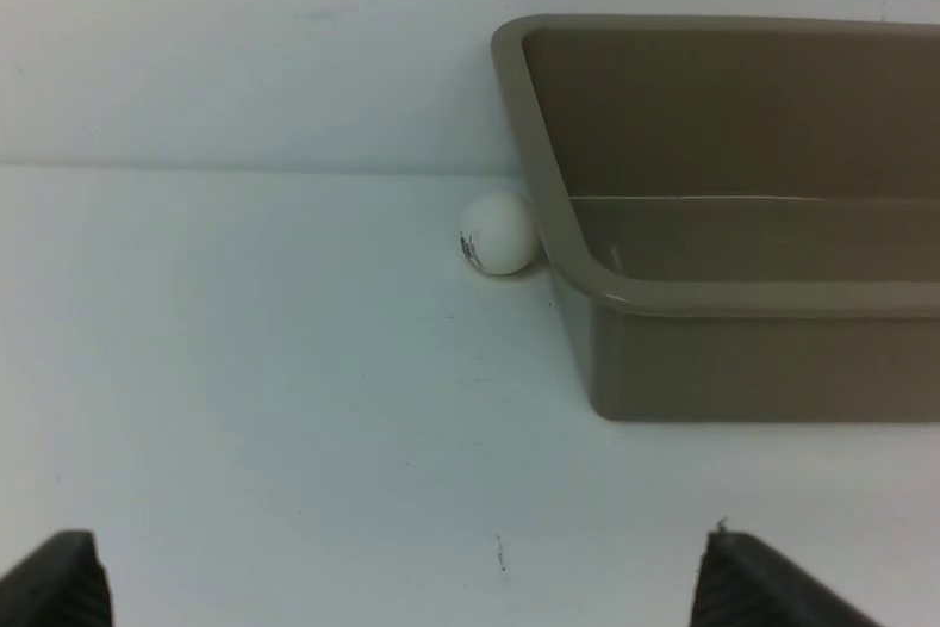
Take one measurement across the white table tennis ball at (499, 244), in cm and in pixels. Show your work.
Physical size ≈ 4.0 cm
Endpoints: (499, 191), (499, 274)
Size in the image = 274 − 191 = 83 px
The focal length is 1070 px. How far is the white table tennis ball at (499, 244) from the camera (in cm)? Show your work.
Depth = focal length × physical size ÷ size in the image = 1070 × 4.0 ÷ 83 = 51.6 cm
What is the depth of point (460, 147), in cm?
58.9
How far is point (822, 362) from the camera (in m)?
0.414
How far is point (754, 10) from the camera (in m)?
0.546
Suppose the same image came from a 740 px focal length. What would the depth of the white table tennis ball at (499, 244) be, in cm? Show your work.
Depth = focal length × physical size ÷ size in the image = 740 × 4.0 ÷ 83 = 35.7 cm
